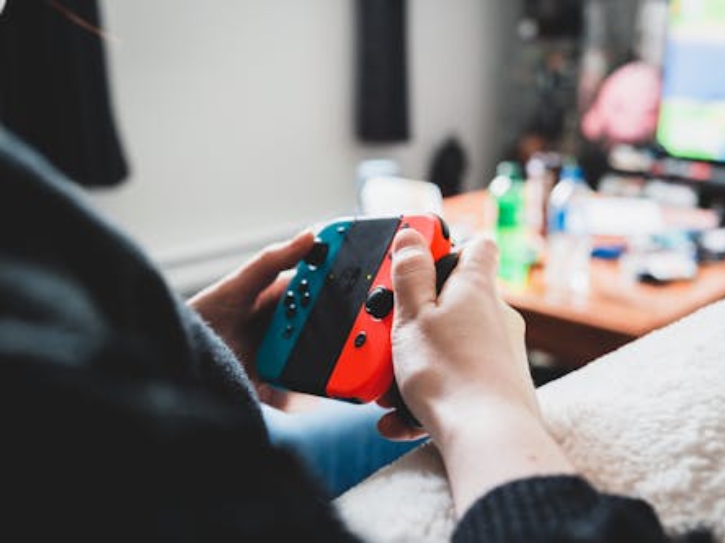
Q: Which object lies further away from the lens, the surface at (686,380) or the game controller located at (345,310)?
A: game controller located at (345,310)
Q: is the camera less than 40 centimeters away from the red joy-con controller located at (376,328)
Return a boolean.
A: False
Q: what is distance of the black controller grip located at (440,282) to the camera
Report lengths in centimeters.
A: 51.7
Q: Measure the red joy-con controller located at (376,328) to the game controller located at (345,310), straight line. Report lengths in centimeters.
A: 3.8
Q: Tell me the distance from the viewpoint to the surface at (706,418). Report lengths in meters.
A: 0.431
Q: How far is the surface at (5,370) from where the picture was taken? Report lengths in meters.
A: 0.329
